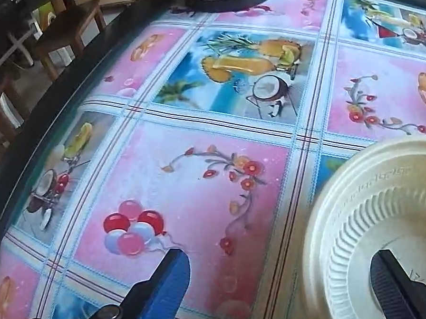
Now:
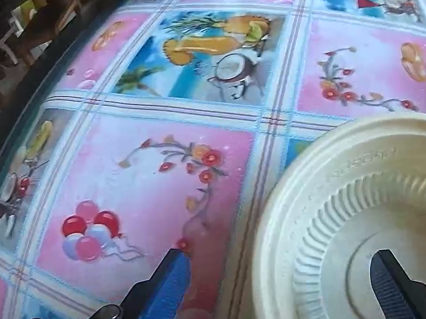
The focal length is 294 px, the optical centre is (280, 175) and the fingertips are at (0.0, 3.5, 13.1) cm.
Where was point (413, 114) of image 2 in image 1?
out of view
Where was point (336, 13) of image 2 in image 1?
[359, 42]
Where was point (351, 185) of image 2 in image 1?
[375, 197]
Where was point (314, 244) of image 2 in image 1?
[344, 246]
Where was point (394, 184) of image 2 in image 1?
[412, 198]
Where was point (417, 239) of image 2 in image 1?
out of view
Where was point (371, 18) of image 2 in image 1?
[390, 48]
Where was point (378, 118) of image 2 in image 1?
[400, 140]
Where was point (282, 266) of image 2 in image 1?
[316, 264]
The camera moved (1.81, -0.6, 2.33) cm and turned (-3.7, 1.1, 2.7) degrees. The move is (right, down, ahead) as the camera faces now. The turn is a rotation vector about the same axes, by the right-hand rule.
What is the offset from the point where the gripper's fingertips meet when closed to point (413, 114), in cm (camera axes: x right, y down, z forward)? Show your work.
Same point in image 1: out of view, so can't triangulate
Estimated depth ≈ 13.0 cm
Right of the camera ≈ 6.4 cm
Down from the camera ≈ -3.0 cm
From the fingertips = (right, down, depth) − fingertips = (6.4, -3.0, 13.0) − (0.0, 3.5, 13.1) = (6.4, -6.5, -0.1) cm
Between the fingers? no
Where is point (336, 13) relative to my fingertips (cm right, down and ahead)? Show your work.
Same point in image 1: (359, 42)
Lens distortion: too large to triangulate
Estimated depth ≈ 25.5 cm
Right of the camera ≈ 5.5 cm
Down from the camera ≈ -16.0 cm
From the fingertips = (right, down, depth) − fingertips = (5.5, -16.0, 25.5) − (0.0, 3.5, 13.1) = (5.5, -19.5, 12.4) cm
Between the fingers? no
